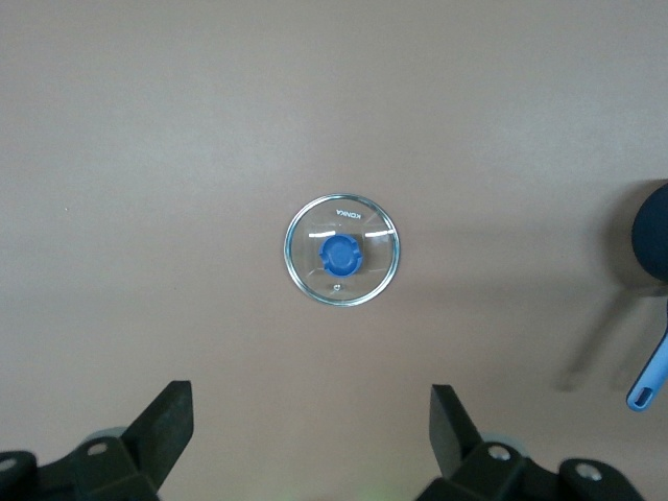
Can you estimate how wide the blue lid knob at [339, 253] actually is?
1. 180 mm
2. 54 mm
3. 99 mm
2
